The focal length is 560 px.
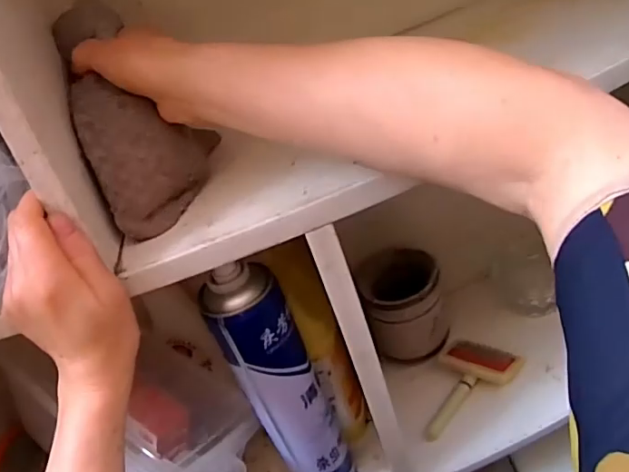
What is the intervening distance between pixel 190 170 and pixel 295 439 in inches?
10.20

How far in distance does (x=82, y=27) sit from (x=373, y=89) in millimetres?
234

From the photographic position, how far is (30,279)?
295 mm

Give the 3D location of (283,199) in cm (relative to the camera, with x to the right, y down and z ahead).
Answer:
(-2.0, -2.4, 36.0)

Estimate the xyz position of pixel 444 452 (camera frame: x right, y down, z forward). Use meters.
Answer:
(0.150, 0.236, 0.568)

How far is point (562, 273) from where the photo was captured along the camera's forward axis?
8.77 inches

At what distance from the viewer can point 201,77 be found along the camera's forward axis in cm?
32.0

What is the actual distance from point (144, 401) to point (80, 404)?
229 mm

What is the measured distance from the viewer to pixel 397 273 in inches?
27.77

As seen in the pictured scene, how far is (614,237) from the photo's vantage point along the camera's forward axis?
19.6 cm

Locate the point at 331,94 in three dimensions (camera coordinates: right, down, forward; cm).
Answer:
(1.0, -7.2, 28.3)

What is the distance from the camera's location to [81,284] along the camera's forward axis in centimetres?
30.3

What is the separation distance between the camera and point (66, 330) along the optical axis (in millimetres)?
309

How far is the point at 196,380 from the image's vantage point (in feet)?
1.916

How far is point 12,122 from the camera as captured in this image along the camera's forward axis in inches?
11.07
